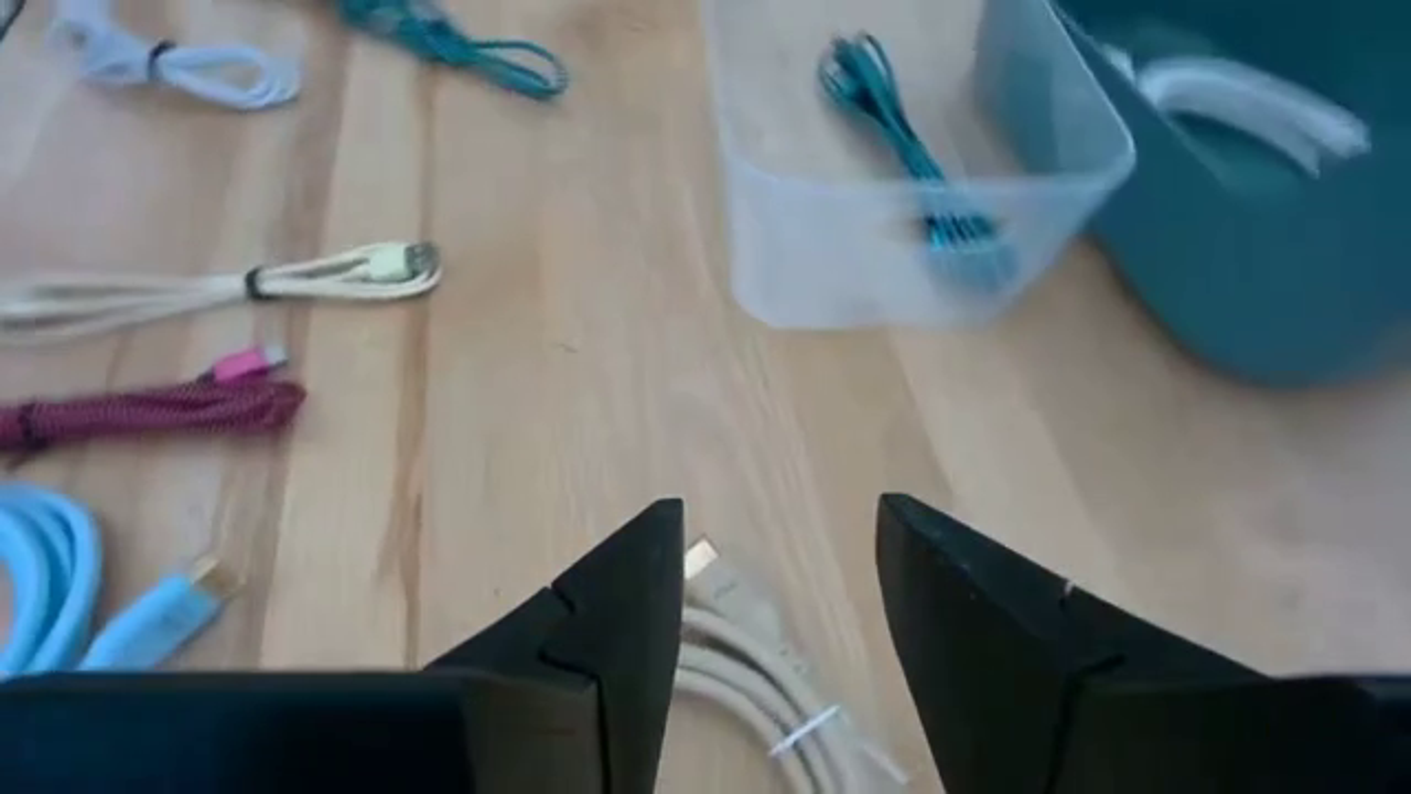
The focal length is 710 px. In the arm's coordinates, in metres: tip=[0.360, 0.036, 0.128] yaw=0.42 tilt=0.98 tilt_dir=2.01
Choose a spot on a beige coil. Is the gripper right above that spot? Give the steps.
Beige coil: at (750, 649)
Going straight down, the gripper lands at: (754, 712)
Error right in the image ~ 0.000 m
Error up in the image ~ 0.019 m
Image right, in the arm's axes = (cos(yaw), sin(yaw)) = (cos(0.42), sin(0.42)) = (0.913, 0.408)
Image up, in the arm's axes = (-sin(yaw), cos(yaw)) = (-0.408, 0.913)
Move = error right * image right + error up * image up = 0.000 * (0.913, 0.408) + 0.019 * (-0.408, 0.913) = (-0.008, 0.017) m
Target = tip + move = (0.360, 0.036) + (-0.008, 0.017) = (0.352, 0.053) m
Length of the move = sqrt((-0.008)**2 + 0.017**2) = 0.019 m
Lined up (within 0.02 m)? 0.019 < 0.02, so yes
